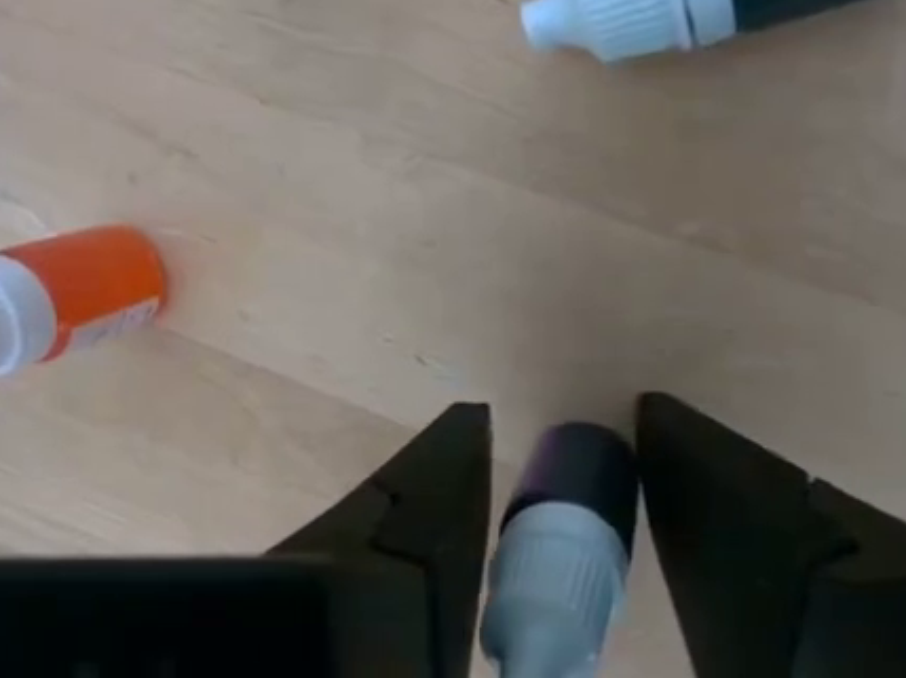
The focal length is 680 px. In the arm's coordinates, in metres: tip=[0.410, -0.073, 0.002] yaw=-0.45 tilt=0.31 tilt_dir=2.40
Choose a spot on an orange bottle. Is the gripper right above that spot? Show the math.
Orange bottle: at (22, 309)
Spot straight below the gripper: (566, 417)
Gap right in the picture ≈ -0.079 m
Gap up in the picture ≈ 0.019 m
Picture right, in the arm's axes = (cos(yaw), sin(yaw)) = (cos(-0.45), sin(-0.45)) = (0.900, -0.435)
Picture up, in the arm's axes = (-sin(yaw), cos(yaw)) = (0.435, 0.900)
Move = gap right * picture right + gap up * picture up = -0.079 * (0.900, -0.435) + 0.019 * (0.435, 0.900) = (-0.063, 0.051) m
Goal = tip + move = (0.410, -0.073) + (-0.063, 0.051) = (0.347, -0.022) m
Distance to move = sqrt((-0.063)^2 + 0.051^2) = 0.081 m
Lined up (within 0.02 m)? 0.081 >= 0.02, so no
